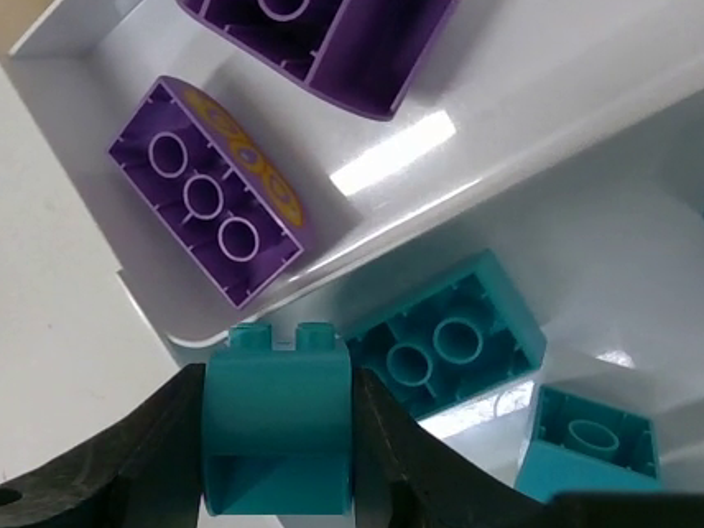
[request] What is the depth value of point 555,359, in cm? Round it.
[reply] 19
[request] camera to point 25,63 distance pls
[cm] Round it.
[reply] 19
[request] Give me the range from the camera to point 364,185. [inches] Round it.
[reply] 8
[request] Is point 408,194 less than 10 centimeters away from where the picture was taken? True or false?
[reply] False
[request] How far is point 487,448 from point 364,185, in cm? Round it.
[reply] 9
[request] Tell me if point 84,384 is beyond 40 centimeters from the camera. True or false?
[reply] False
